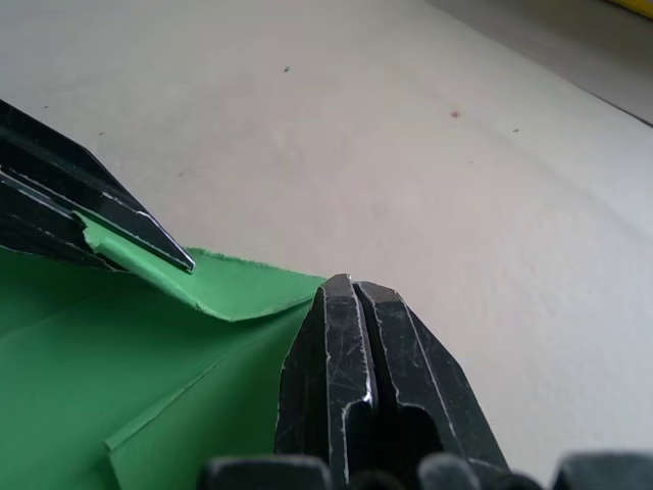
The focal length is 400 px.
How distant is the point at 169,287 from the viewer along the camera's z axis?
0.101m

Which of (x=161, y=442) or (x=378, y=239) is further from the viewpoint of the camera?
(x=378, y=239)

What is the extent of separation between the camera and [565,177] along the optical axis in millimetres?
150

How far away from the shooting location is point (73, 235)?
97mm

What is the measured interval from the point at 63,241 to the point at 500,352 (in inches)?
4.64

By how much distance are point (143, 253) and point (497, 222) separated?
0.367ft

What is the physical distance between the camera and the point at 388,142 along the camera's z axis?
155 mm

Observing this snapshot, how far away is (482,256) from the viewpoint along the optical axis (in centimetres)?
12.8

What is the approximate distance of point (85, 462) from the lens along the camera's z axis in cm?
8.6

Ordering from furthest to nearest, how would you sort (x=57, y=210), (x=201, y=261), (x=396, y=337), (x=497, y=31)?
(x=497, y=31) > (x=201, y=261) > (x=57, y=210) > (x=396, y=337)

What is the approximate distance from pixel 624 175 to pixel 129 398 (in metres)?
0.185

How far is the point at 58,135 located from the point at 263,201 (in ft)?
0.200

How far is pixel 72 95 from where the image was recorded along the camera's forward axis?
0.540 feet

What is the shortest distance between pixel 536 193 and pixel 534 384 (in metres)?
0.072

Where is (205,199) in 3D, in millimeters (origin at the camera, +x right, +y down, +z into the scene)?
(-41, -15, 136)

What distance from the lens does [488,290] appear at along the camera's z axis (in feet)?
0.397

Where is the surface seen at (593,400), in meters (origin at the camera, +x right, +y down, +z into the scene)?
(0.070, 0.042, 0.103)

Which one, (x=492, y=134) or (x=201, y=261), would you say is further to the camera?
(x=492, y=134)

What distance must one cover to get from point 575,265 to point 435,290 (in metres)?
0.049

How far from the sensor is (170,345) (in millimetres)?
101

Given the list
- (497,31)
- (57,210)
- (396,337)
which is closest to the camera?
(396,337)

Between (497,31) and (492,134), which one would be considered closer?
(492,134)

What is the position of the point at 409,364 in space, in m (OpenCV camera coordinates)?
(0.013, 0.020, 0.064)
